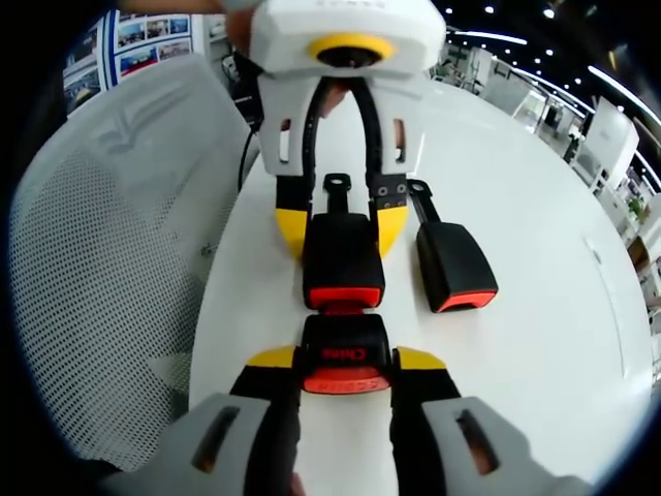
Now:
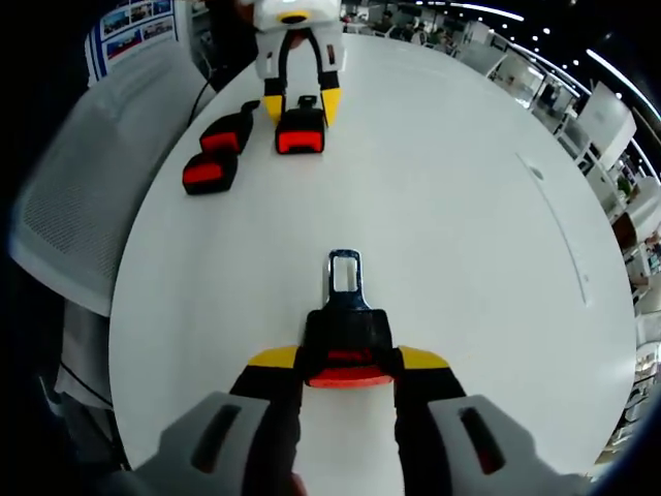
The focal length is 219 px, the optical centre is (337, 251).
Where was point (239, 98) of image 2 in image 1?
hidden
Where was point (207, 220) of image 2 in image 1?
[353, 437]
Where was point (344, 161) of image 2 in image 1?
[499, 318]
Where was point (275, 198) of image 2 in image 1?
hidden
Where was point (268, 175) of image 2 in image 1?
hidden
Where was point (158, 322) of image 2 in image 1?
out of view
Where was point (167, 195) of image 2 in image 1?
hidden
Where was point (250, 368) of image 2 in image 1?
on the gripper
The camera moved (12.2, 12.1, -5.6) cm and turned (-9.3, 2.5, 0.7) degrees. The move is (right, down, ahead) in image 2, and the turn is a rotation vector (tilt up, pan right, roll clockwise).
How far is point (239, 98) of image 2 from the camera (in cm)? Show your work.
Match in image 1: hidden, so can't triangulate
Depth ~ 28.8 cm
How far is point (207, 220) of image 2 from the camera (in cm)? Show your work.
Match in image 1: (353, 437)
Lens distortion: too large to triangulate
Depth ~ 16.8 cm
